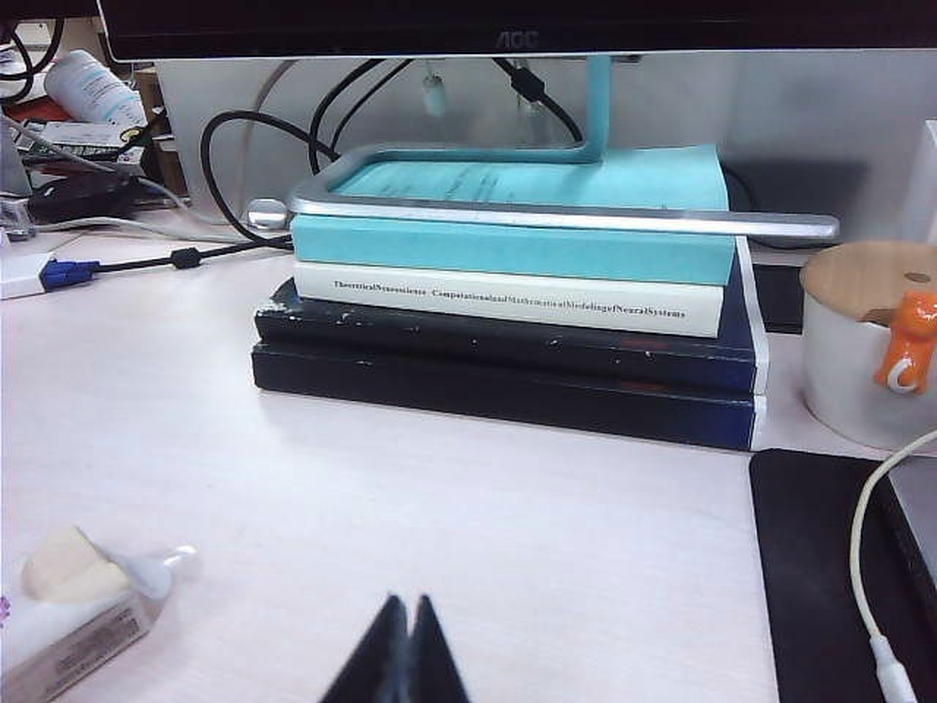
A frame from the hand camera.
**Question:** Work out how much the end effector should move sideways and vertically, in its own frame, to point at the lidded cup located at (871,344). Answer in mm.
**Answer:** 187 mm to the right / 78 mm down

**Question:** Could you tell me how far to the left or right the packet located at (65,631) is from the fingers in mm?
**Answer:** 139 mm to the left

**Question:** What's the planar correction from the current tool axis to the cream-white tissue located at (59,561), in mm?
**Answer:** 156 mm to the left / 125 mm down

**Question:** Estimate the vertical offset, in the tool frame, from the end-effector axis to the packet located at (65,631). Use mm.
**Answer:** 128 mm down

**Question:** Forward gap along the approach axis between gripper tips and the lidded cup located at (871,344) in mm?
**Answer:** 206 mm

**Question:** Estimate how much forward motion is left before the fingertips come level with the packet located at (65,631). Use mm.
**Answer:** 85 mm

